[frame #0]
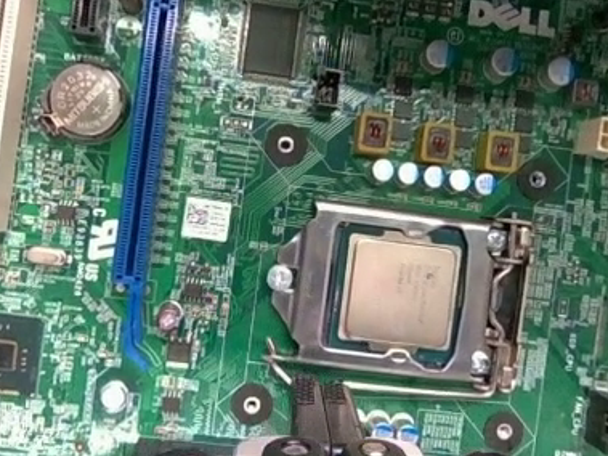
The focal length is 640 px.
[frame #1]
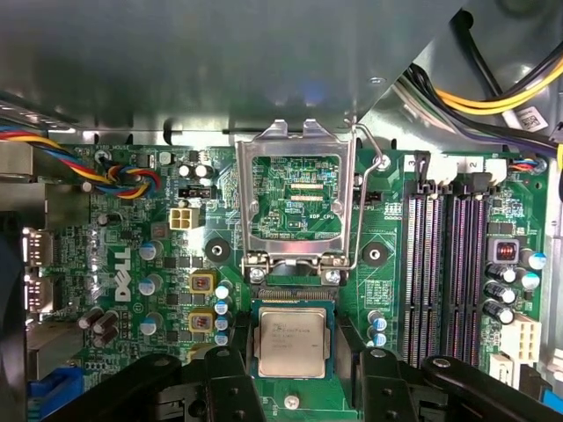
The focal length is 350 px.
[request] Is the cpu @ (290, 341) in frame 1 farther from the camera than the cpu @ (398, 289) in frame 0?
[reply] no
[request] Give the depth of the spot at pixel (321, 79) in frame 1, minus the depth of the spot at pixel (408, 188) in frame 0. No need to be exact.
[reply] -4 in
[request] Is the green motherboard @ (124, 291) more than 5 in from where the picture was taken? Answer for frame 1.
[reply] yes
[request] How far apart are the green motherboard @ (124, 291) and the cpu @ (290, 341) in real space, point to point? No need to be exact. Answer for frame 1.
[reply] about 3 in
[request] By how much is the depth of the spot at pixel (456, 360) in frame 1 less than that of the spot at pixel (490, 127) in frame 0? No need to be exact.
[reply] 3 in
